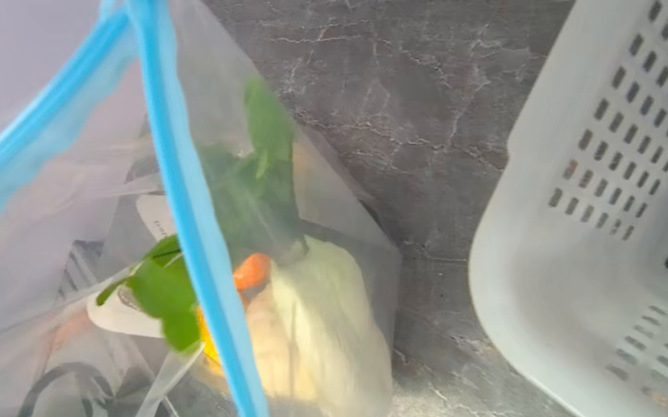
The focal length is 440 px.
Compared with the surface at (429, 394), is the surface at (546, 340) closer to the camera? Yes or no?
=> Yes
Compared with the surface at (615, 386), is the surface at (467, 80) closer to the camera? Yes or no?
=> No
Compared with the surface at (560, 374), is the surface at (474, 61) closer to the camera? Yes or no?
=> No
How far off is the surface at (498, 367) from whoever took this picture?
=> Around 265 millimeters.
